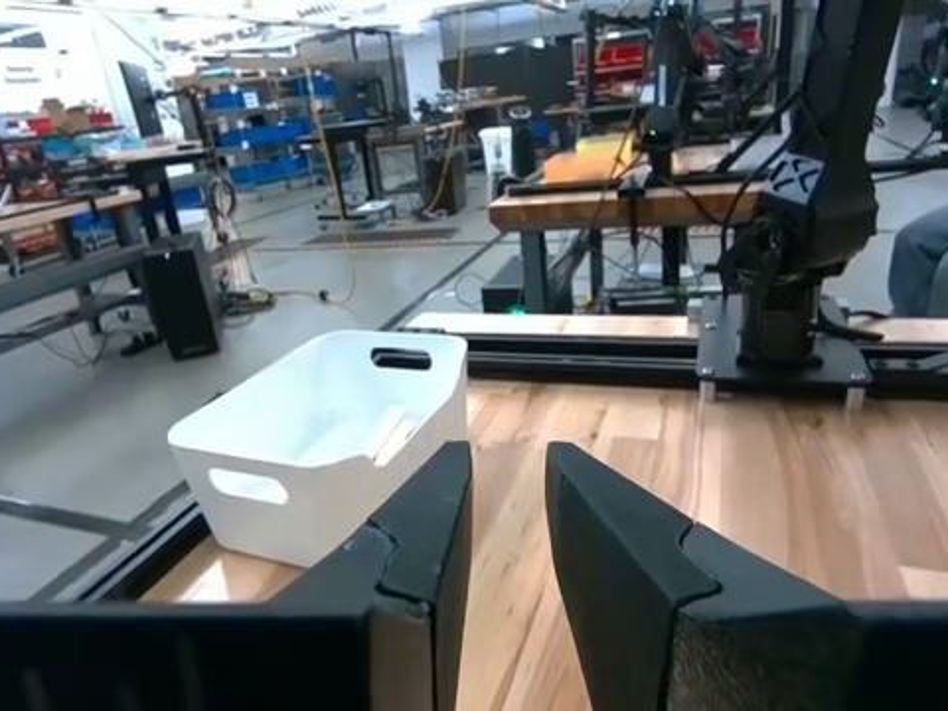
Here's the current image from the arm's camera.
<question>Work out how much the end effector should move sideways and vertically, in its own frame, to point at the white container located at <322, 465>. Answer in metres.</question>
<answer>0.083 metres left / 0.116 metres down.</answer>
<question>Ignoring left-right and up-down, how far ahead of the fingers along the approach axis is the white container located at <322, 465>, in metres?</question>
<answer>About 0.210 metres.</answer>
